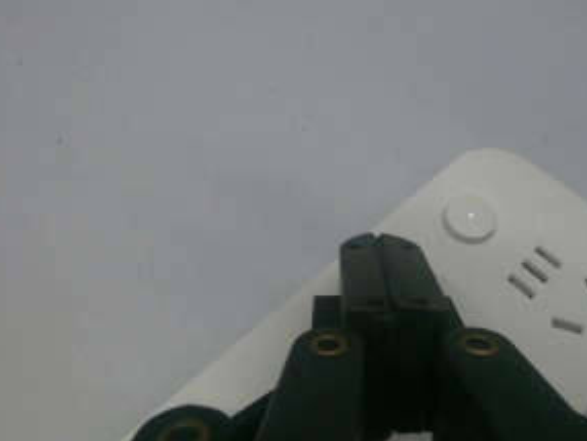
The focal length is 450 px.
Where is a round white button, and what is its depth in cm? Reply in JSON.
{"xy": [468, 214], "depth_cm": 12.3}
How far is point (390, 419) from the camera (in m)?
0.077
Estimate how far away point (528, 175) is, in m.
0.132
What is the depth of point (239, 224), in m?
0.157
